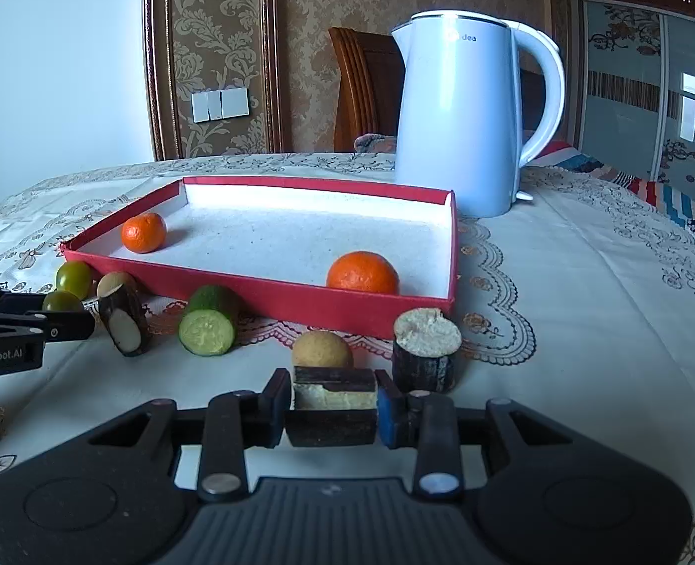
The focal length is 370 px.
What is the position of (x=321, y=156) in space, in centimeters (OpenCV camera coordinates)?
(-4.6, -22.6, 63.7)

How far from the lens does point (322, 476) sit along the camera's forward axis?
13.6 centimetres

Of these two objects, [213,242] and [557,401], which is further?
[213,242]

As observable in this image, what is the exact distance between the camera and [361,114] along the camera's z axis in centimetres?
115.9

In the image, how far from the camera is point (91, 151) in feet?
2.75

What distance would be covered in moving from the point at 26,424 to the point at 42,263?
0.24 meters

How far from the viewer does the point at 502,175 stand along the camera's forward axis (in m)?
0.38

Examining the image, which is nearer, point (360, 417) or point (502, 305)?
point (360, 417)

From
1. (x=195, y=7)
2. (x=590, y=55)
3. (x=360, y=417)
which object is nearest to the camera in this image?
(x=360, y=417)

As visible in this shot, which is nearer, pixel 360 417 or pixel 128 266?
pixel 360 417

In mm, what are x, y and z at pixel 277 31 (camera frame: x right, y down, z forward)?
(-208, -790, 958)

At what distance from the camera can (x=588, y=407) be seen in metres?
0.16

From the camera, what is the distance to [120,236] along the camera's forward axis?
11.67 inches

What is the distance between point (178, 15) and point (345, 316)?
1.04 metres

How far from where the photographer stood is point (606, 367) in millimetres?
182

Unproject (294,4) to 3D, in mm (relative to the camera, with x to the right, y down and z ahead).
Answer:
(-163, -929, 975)

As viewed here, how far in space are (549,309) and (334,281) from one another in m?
0.15

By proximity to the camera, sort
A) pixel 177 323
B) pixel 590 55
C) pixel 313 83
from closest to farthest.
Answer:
pixel 177 323, pixel 313 83, pixel 590 55

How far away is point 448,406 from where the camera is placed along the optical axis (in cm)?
8.5

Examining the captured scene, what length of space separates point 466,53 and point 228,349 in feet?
1.16

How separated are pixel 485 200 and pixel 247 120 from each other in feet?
2.90

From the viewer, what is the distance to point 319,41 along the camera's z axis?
109.1 centimetres

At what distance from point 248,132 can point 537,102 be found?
1815 millimetres
